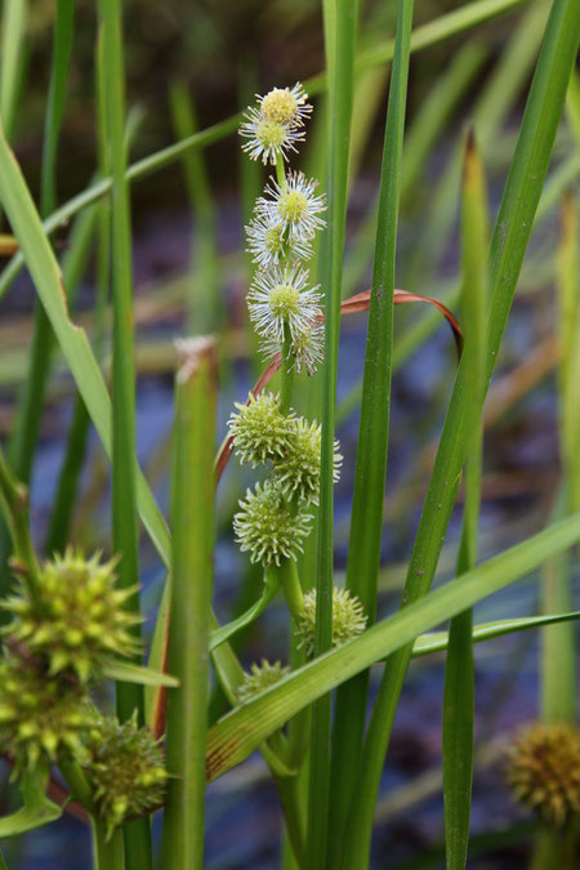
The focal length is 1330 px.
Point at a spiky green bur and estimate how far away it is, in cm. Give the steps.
Position in the image: (124, 771)
Edges: (114, 717), (130, 817)
Span in pixels = √((130 − 114)² + (817 − 717)²) = 101 px
True span ≈ 1.9 cm
Depth = focal length × true span ÷ span in pixels = 1330 × 1.9 ÷ 101 = 25.0 cm
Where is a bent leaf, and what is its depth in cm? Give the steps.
Position in the image: (249, 612)
Edges: (210, 651), (279, 575)
Span in pixels = √((279 − 210)² + (651 − 575)²) = 103 px
True span ≈ 2.1 cm
Depth = focal length × true span ÷ span in pixels = 1330 × 2.1 ÷ 103 = 27.1 cm
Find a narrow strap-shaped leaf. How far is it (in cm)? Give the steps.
Position in the image: (344, 308)
Edges: (215, 460), (432, 298)
Span in pixels = √((432 − 215)² + (460 − 298)²) = 271 px
True span ≈ 6.2 cm
Depth = focal length × true span ÷ span in pixels = 1330 × 6.2 ÷ 271 = 30.4 cm
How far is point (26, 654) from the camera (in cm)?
22.5
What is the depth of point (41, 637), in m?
0.22
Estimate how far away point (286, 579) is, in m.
0.28
